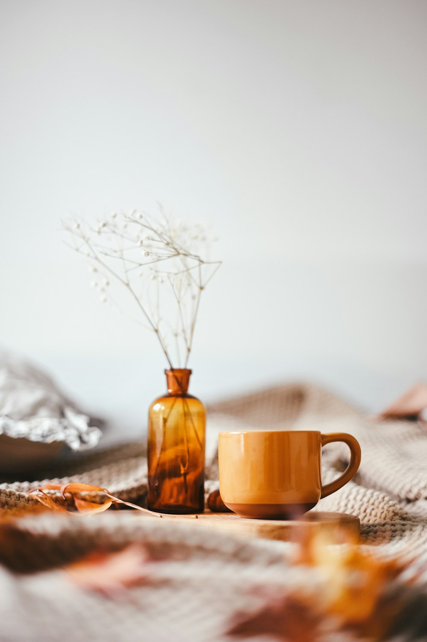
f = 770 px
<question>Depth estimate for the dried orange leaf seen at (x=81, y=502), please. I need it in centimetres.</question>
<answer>69.4 centimetres.</answer>
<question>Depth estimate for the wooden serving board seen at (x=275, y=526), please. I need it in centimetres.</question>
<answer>58.7 centimetres.</answer>
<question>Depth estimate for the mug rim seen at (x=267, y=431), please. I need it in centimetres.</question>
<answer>62.4 centimetres.</answer>
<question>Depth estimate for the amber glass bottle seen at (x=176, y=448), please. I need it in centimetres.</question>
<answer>70.0 centimetres.</answer>
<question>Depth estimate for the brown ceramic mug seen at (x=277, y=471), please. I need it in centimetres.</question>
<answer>61.4 centimetres.</answer>
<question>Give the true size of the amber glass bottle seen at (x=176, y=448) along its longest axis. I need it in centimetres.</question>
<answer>13.1 centimetres.</answer>
